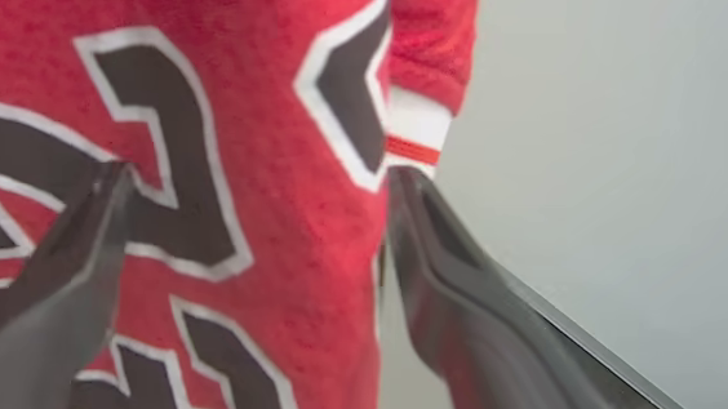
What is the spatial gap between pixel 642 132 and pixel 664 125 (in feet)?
0.053

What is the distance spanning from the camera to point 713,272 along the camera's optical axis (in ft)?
1.914

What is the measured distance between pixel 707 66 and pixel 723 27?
0.030m

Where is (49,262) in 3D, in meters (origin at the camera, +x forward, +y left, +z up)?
(0.081, 0.042, -0.008)

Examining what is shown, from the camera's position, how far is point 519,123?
1.948 feet

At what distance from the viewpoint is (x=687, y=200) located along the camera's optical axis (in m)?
0.561

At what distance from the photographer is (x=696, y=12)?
1.592ft

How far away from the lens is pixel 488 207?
0.654 metres

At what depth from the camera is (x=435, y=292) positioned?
0.087m

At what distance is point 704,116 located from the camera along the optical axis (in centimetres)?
52.2

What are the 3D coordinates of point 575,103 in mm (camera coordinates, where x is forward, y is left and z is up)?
(562, -171, 84)

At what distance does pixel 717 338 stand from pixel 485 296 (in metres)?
0.605

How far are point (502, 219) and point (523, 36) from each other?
18.6 centimetres

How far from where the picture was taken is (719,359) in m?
0.622

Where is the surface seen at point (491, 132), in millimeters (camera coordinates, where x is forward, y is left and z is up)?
(611, -114, 67)

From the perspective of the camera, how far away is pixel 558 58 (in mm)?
547
